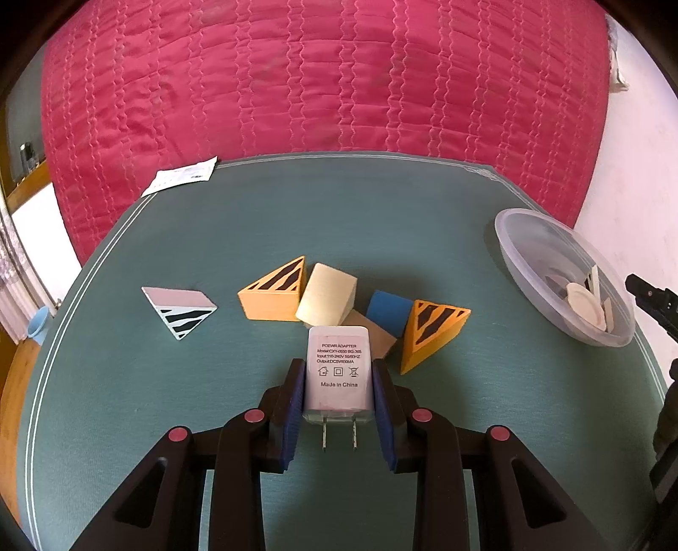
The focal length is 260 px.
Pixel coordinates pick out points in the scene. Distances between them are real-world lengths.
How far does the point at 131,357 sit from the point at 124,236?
0.228m

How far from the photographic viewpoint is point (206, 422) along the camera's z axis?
125mm

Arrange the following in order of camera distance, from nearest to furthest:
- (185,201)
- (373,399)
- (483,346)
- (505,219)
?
(373,399)
(483,346)
(505,219)
(185,201)

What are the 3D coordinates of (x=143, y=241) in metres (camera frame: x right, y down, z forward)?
(-0.252, -0.050, 0.267)

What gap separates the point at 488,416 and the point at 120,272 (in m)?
0.372

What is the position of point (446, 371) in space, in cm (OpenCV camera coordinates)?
(7.3, 6.4, 15.8)

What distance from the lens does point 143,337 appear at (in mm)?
165

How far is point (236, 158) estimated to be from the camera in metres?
0.478

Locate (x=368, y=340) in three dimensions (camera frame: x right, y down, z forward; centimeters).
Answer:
(1.4, 3.0, 11.8)

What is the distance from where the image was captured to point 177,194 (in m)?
0.364

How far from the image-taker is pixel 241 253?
245mm

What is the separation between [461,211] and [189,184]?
447 mm

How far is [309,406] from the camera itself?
9.7 centimetres

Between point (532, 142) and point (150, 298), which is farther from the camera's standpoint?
point (532, 142)

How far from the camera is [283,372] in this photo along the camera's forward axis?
0.510ft

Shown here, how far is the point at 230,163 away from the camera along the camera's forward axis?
457 mm

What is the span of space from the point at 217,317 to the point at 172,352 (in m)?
0.046

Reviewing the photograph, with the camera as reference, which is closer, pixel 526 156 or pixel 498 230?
pixel 498 230

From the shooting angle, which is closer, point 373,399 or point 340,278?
point 373,399

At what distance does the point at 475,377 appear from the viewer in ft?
0.502

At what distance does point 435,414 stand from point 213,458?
0.073 metres

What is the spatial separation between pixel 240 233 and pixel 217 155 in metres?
0.321

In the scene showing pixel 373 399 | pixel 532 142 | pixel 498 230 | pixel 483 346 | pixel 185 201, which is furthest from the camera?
pixel 532 142
